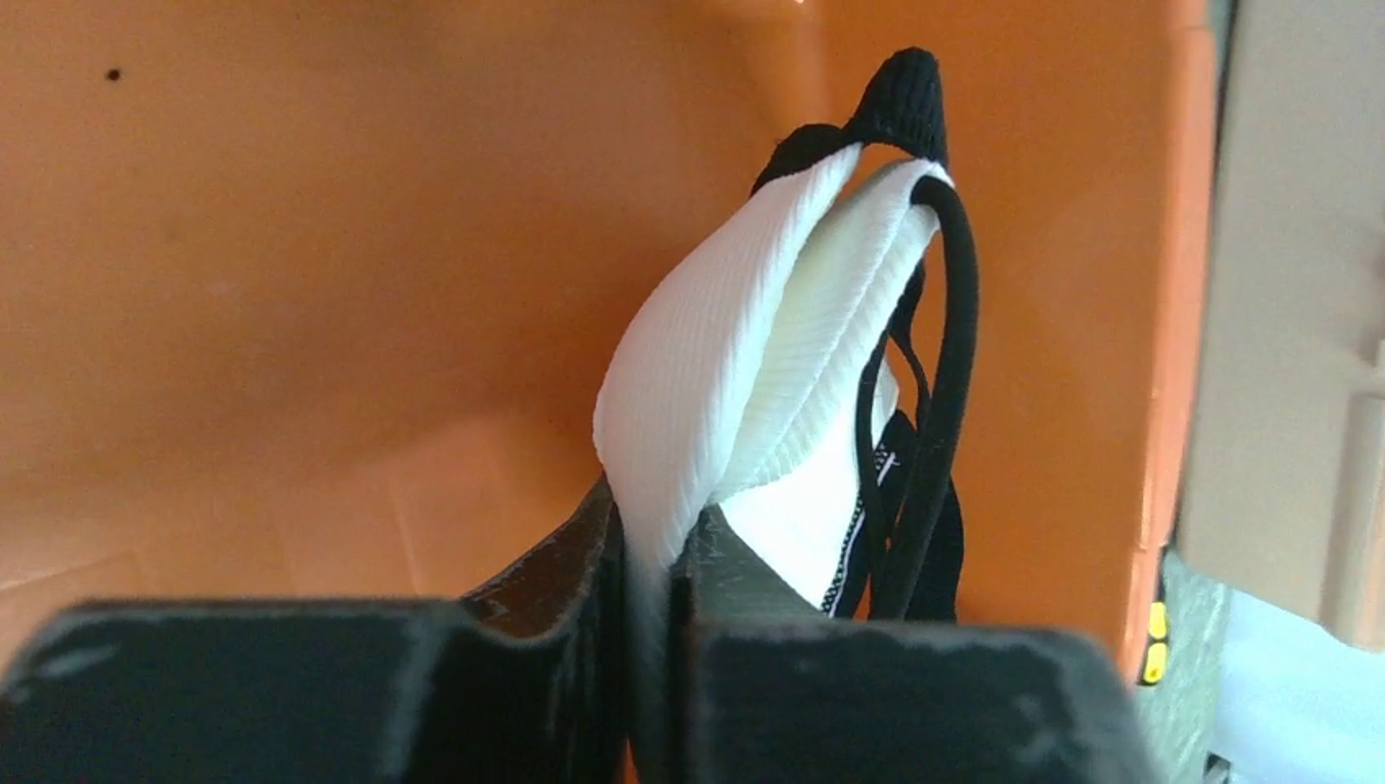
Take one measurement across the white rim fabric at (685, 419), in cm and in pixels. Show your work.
True span ≈ 3.7 cm
Edge pixels: (605, 379), (792, 473)
Apparent span = √((792 - 605)² + (473 - 379)²) = 209 px
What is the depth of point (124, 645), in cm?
3.3
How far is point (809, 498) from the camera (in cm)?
14.6
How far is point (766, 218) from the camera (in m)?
0.122
